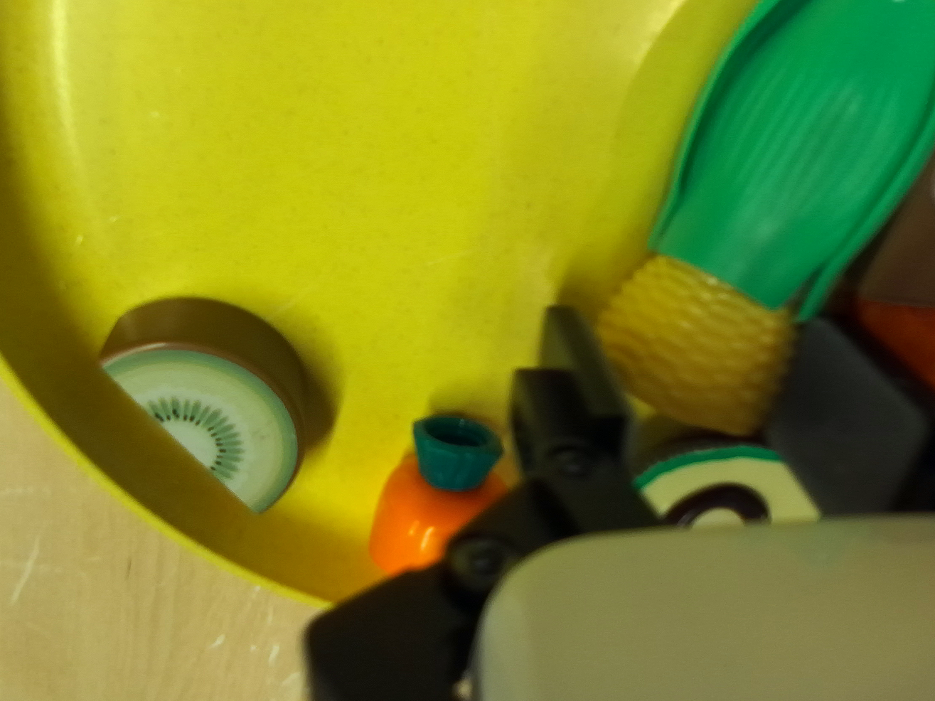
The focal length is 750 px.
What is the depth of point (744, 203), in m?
0.136
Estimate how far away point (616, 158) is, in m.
0.155
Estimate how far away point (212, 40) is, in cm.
13.8
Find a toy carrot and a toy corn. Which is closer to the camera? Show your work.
Toy carrot: at (434, 520), depth ≈ 16.8 cm
Toy corn: at (696, 340), depth ≈ 14.6 cm
Depths: 14.6 < 16.8
Closer: toy corn
